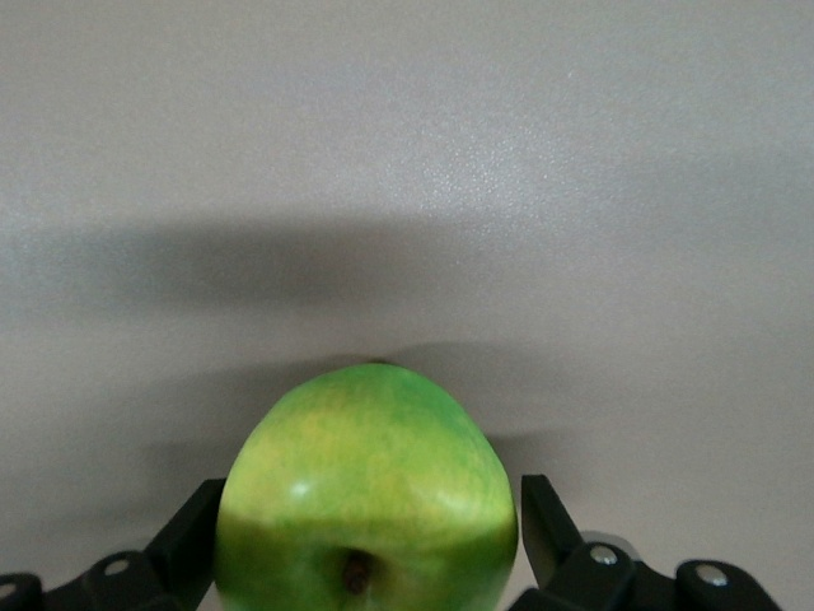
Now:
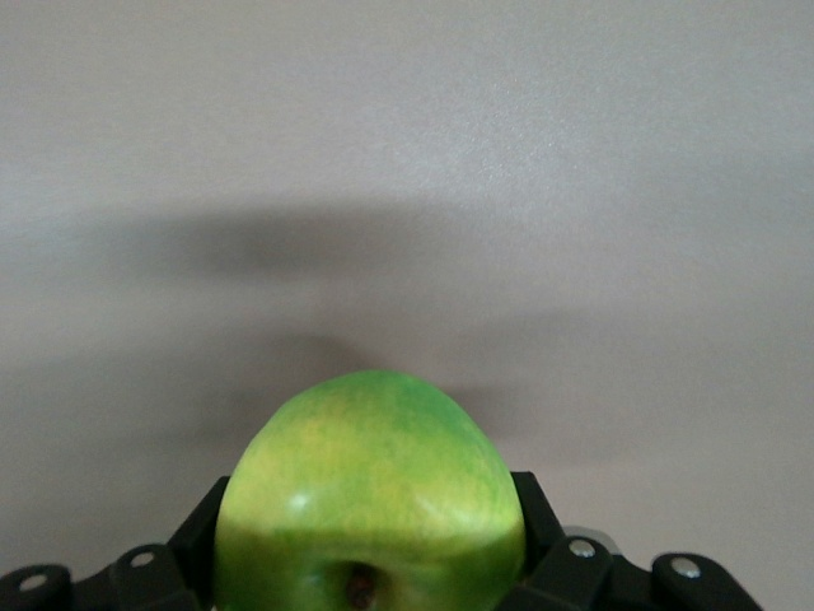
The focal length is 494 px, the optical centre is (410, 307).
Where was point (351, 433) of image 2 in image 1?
moved
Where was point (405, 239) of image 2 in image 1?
[329, 277]
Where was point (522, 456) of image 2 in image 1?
hidden
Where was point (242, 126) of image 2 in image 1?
[106, 135]
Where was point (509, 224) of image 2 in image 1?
[464, 253]
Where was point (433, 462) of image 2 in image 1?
moved
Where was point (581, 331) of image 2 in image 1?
[564, 387]
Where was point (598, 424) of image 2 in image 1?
[590, 502]
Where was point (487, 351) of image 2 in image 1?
hidden
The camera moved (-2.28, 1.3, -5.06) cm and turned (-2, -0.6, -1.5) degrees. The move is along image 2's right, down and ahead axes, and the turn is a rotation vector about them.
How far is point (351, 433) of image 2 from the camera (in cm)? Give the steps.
Same point in image 1: it moved, so can't triangulate
Depth by eye ≈ 11.5 cm
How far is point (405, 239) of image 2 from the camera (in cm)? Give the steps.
Same point in image 1: (329, 277)
Lens distortion: small
With the camera's turn undone = (329, 277) rotated by (2, 0.6, 1.5) degrees = (335, 258)
Parallax in x = 335 - 405 = -70 px
Pixels from centre = 335 - 410 = -75 px
Depth = (focal length × move right - pixels from centre × move ahead) / parallax = (494 × (-2.28) - (-75) × (-5.06)) / (-70) = (-1126.32 - 379.5) / (-70) = -1505.82 / (-70) = 21.5 cm
